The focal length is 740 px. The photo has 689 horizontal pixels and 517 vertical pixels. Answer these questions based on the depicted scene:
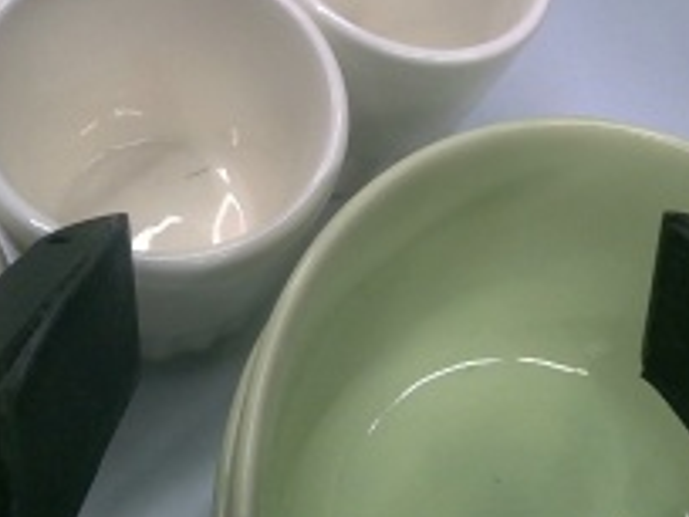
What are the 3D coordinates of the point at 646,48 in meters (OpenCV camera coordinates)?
(0.103, -0.072, 0.248)

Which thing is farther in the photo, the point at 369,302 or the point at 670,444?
the point at 670,444

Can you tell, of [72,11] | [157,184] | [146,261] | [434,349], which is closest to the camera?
[146,261]

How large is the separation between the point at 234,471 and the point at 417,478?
0.071 meters

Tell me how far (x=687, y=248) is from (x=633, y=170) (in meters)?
0.042

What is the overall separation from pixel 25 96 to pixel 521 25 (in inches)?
3.77

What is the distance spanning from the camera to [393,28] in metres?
0.204

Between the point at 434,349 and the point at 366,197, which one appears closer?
the point at 366,197

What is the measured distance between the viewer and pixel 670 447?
158mm

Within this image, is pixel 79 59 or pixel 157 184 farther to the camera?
pixel 157 184

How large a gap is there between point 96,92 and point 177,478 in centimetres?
8.4

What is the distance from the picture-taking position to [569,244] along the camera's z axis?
143 mm

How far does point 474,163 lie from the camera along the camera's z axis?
0.391 ft

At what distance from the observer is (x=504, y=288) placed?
14.9 cm

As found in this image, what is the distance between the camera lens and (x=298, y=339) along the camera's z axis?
9.8 centimetres

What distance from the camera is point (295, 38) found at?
0.131 m

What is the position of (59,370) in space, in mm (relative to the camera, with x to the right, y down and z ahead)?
(-28, 11, 73)

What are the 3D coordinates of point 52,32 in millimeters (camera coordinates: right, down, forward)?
(-52, -40, 126)

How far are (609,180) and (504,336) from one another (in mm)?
42

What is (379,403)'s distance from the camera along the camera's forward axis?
0.484 feet

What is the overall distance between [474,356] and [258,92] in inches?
2.80

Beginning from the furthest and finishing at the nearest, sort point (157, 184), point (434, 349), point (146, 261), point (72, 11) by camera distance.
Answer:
point (157, 184), point (434, 349), point (72, 11), point (146, 261)

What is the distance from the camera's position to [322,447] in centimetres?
13.7
